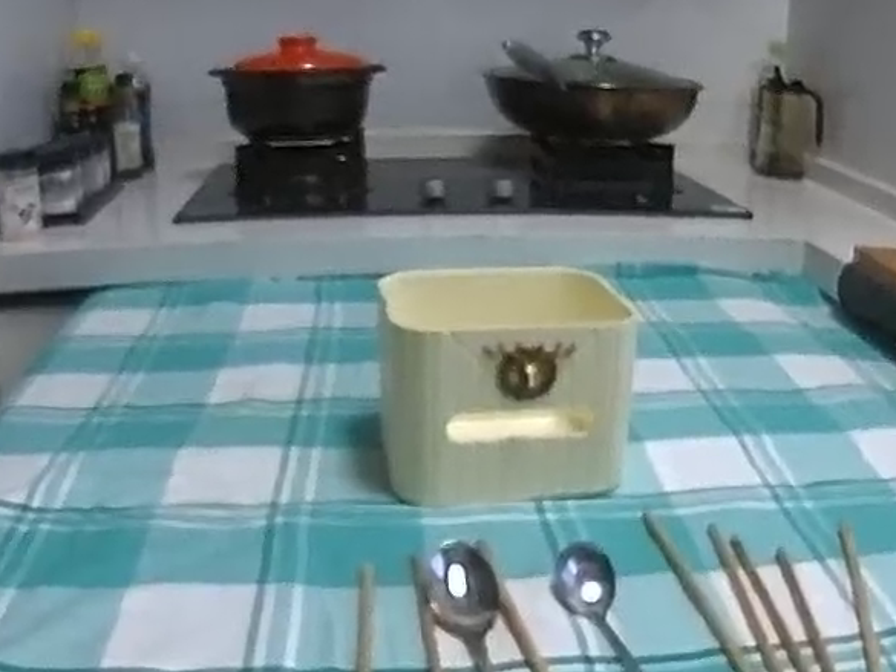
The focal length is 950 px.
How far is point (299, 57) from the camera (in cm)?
121.1
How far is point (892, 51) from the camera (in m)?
1.166
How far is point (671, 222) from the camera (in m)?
1.123
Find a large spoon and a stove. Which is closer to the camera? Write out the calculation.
Large spoon: at (582, 571), depth ≈ 52.0 cm
Stove: at (319, 176), depth ≈ 126.1 cm
Comparison: 52.0 < 126.1
Answer: large spoon
